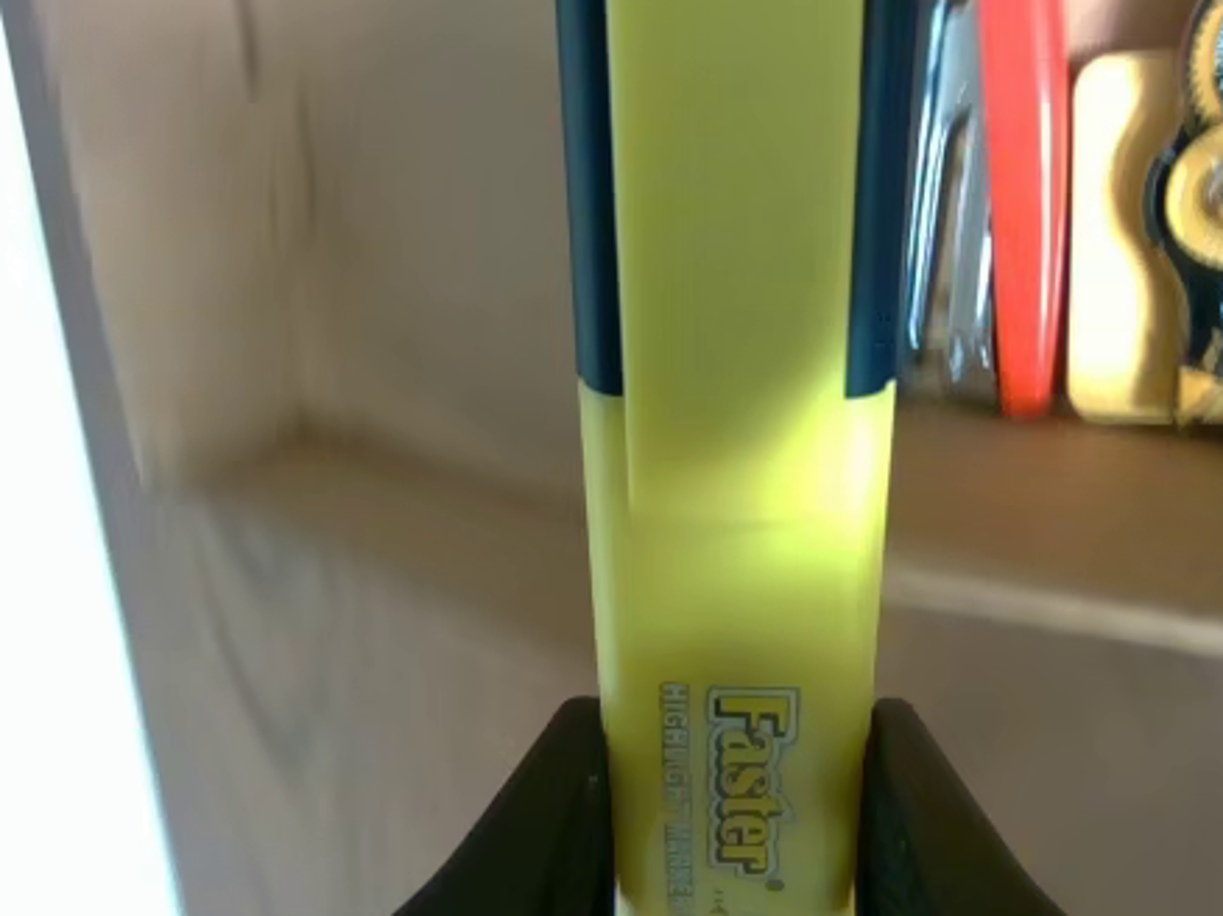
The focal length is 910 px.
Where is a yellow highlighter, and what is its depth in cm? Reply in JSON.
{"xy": [738, 23], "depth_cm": 6.1}
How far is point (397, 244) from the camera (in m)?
0.30
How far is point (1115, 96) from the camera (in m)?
0.20
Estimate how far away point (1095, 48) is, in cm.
20.2
